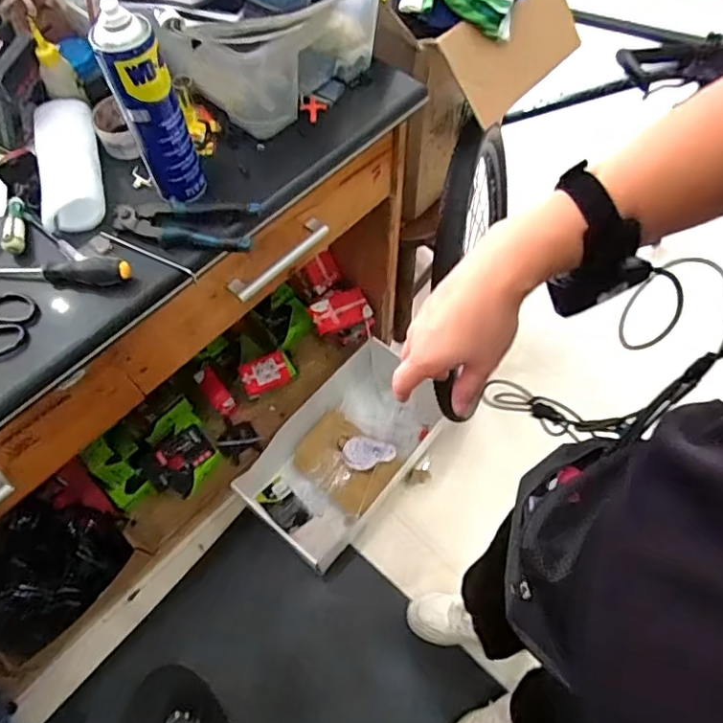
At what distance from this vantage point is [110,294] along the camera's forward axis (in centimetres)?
68.5

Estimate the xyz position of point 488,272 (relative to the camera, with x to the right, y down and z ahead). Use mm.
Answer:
(89, -62, 396)

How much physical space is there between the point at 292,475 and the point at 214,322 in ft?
2.238

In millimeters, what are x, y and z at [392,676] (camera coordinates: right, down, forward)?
(70, 727, 1301)

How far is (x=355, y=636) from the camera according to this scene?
1331mm

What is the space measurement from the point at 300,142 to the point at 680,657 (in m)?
0.740

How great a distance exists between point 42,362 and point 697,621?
0.669m

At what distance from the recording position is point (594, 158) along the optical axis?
1746mm

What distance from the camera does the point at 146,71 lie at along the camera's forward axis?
58.0 centimetres

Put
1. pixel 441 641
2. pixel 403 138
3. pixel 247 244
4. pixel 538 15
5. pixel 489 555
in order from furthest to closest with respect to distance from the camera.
pixel 441 641 → pixel 538 15 → pixel 403 138 → pixel 489 555 → pixel 247 244

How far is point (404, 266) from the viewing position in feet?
4.525

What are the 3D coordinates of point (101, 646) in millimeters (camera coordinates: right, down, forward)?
(-591, 650, 1266)

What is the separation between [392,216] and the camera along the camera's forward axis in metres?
1.161

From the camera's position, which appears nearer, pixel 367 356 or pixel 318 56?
pixel 318 56

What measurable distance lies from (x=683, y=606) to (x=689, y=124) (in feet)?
0.913

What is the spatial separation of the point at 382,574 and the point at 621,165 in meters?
1.168

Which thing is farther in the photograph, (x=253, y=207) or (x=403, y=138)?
(x=403, y=138)

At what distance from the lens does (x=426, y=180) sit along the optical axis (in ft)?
4.131

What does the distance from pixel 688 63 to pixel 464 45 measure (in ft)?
1.689

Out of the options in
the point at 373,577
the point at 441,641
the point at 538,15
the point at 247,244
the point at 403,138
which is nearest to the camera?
the point at 247,244

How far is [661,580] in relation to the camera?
0.289 m

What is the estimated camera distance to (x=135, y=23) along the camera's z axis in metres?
0.555

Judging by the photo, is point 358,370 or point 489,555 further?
point 358,370
